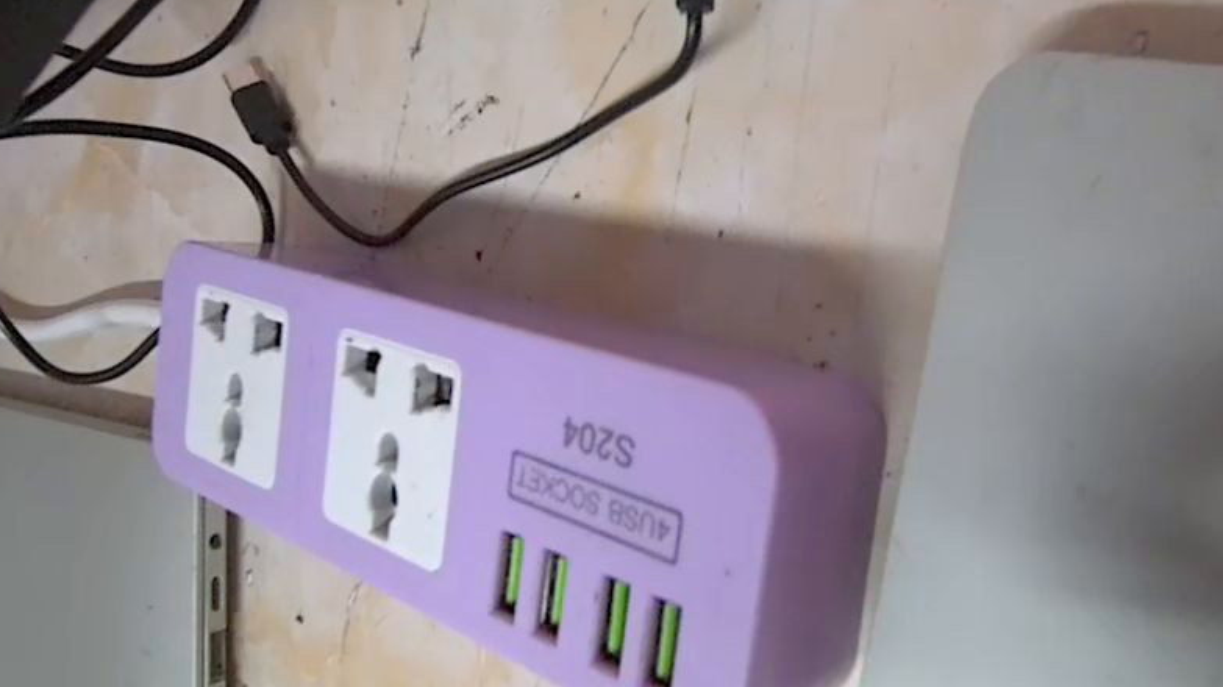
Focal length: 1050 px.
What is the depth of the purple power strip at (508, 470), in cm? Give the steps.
Actual size ≈ 5.1 cm
Endpoints: (473, 641), (542, 312)
Apparent size = √((542 - 473)² + (641 - 312)²) = 336 px
Depth = focal length · actual size / apparent size = 1050 · 5.1 / 336 = 15.9 cm
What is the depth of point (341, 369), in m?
0.192
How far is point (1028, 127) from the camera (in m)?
0.136
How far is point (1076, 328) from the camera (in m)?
0.132
